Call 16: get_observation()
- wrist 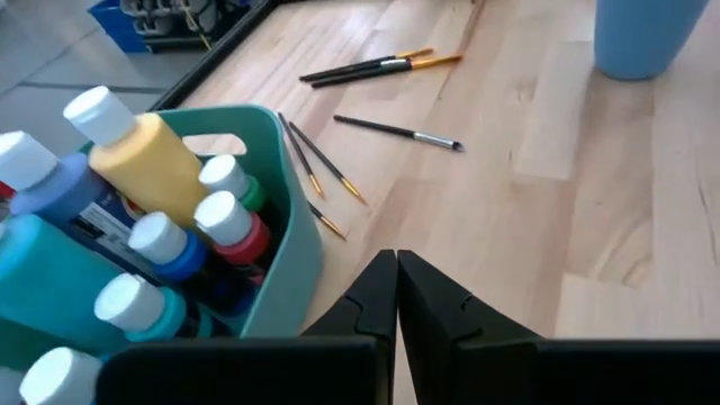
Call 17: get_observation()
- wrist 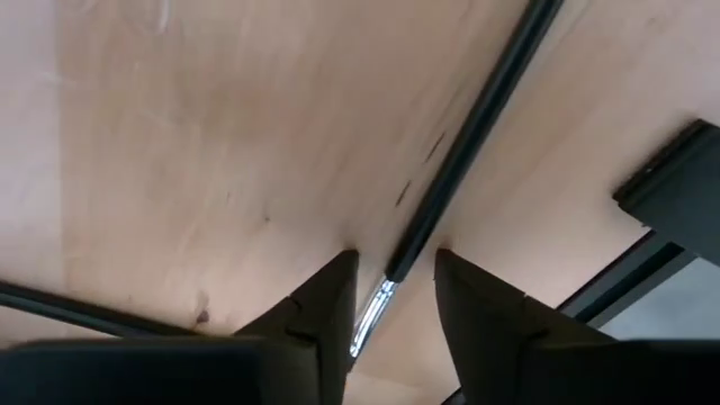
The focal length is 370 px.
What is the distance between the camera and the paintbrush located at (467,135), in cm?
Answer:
7.2
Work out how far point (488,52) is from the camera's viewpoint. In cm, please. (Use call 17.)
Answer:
6.4
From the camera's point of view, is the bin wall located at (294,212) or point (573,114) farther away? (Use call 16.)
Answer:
point (573,114)
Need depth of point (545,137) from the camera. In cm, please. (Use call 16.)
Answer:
30.7
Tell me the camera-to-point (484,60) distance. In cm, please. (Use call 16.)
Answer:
39.6
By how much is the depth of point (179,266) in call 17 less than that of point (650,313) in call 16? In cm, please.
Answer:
10.7
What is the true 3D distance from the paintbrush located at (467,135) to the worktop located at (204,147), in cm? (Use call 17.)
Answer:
5.4
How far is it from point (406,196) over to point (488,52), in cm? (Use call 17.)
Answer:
3.3
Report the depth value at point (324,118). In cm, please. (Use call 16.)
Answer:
41.4
